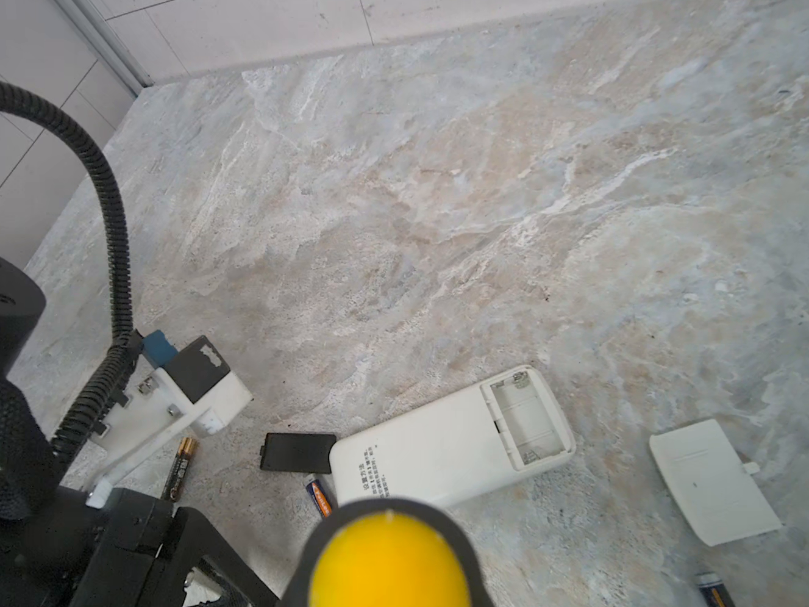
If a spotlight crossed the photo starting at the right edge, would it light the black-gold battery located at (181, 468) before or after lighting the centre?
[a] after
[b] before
[a]
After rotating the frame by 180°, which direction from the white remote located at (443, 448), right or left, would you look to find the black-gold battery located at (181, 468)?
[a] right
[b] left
[a]
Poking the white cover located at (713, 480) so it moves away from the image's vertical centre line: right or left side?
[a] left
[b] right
[a]
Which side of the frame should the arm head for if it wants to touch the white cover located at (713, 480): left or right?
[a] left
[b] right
[b]
